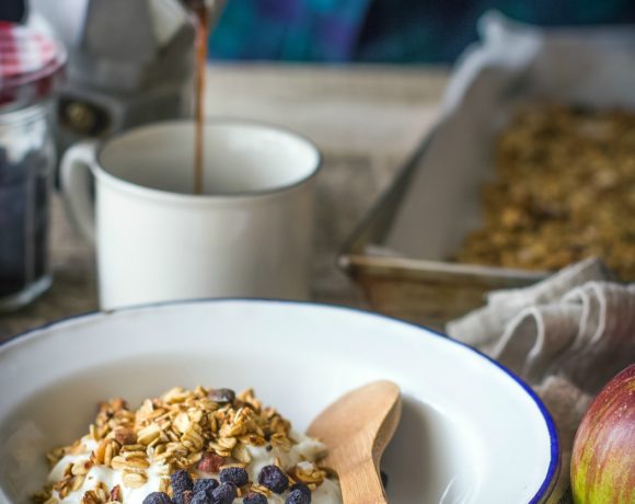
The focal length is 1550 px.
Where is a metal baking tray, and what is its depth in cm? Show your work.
Location: (468, 161)
Edges: (373, 308), (579, 30)
Size in pixels = sqrt((579 - 373)^2 + (308 - 30)^2) = 346 px
Real size ≈ 18.8 cm
Depth = focal length * real size / size in pixels = 1550 * 18.8 / 346 = 84.2 cm
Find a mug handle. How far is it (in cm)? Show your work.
Location: (79, 186)
Edges: (76, 144), (87, 239)
Size in pixels = sqrt((87 - 76)^2 + (239 - 144)^2) = 96 px
Real size ≈ 4.0 cm
Depth = focal length * real size / size in pixels = 1550 * 4.0 / 96 = 64.6 cm
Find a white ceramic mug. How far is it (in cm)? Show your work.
Location: (188, 224)
Edges: (68, 206), (311, 215)
Size in pixels = sqrt((311 - 68)^2 + (215 - 206)^2) = 243 px
Real size ≈ 9.2 cm
Depth = focal length * real size / size in pixels = 1550 * 9.2 / 243 = 58.7 cm
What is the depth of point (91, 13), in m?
0.686
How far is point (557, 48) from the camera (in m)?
1.001
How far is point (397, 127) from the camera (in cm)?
90.2
